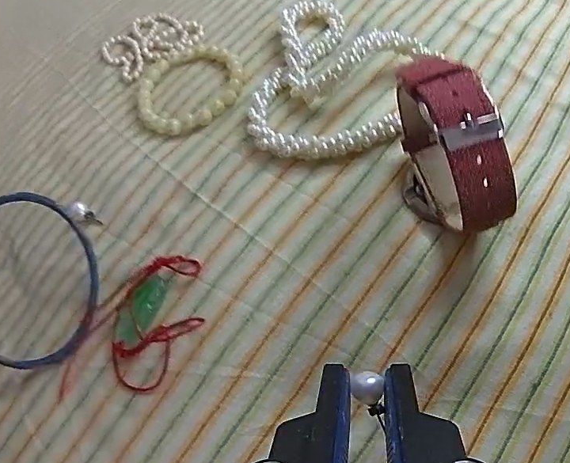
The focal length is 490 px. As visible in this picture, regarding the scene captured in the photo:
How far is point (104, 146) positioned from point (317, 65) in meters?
0.111

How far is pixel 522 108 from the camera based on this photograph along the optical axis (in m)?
0.186

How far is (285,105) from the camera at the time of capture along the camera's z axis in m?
0.212

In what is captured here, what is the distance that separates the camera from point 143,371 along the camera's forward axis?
16.3cm

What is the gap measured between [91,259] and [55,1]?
25.9 centimetres

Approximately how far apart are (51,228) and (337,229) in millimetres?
133

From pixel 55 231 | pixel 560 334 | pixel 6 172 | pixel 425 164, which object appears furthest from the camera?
pixel 6 172

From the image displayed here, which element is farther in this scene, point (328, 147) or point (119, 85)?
point (119, 85)

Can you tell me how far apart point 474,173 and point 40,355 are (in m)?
0.174

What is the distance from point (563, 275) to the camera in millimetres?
144

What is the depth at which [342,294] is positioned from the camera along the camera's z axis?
160 mm

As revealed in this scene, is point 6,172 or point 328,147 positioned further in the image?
point 6,172

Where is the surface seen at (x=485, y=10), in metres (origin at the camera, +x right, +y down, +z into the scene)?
(0.101, -0.119, 0.224)

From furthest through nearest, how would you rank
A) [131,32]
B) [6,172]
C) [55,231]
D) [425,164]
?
[131,32]
[6,172]
[55,231]
[425,164]

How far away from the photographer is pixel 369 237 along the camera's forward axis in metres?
0.169

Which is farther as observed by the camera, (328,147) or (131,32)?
(131,32)

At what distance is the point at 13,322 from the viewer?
0.619ft

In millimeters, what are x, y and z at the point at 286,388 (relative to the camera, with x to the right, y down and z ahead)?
(-1, 49, 148)

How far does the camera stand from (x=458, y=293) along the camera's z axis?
15.1cm

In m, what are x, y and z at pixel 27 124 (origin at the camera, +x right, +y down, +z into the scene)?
(-0.152, -0.062, 0.252)

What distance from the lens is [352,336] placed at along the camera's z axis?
15.2cm

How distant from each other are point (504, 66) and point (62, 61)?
258mm

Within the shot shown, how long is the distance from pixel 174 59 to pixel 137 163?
69mm
